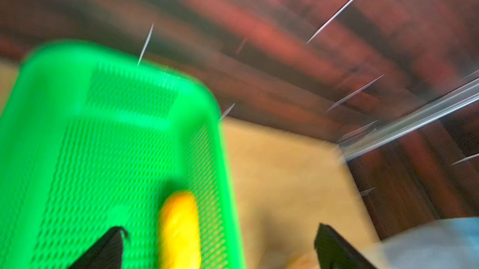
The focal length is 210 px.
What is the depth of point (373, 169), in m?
0.670
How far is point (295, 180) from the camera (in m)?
0.539
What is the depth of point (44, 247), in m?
0.241
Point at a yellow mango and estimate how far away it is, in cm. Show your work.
Location: (177, 221)
Opposite edges: (158, 245), (199, 246)
Size in the image = sqrt((199 - 158)**2 + (246 - 245)**2) = 41 px
Physical size ~ 5.5 cm
Depth = focal length * physical size / size in the image = 210 * 5.5 / 41 = 28.2 cm
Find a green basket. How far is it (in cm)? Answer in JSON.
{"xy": [107, 136], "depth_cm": 33.6}
